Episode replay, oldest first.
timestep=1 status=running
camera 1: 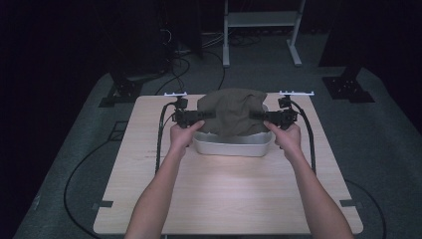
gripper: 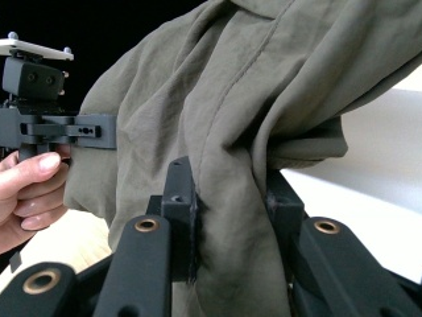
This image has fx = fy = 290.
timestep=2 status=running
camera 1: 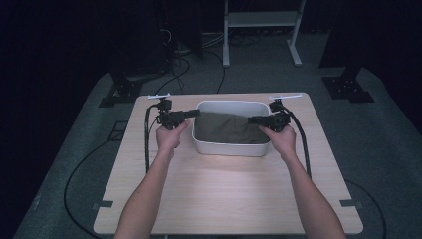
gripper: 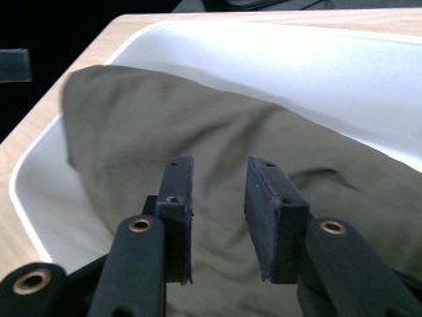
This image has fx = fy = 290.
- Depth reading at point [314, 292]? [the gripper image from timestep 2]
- Approx. 0.066 metres
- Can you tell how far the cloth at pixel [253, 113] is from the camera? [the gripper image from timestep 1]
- Approx. 0.084 metres
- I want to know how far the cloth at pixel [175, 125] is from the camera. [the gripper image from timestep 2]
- Approx. 0.209 metres
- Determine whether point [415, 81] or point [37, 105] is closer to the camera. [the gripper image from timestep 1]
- Point [37, 105]
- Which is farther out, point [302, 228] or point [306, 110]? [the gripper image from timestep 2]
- Point [306, 110]
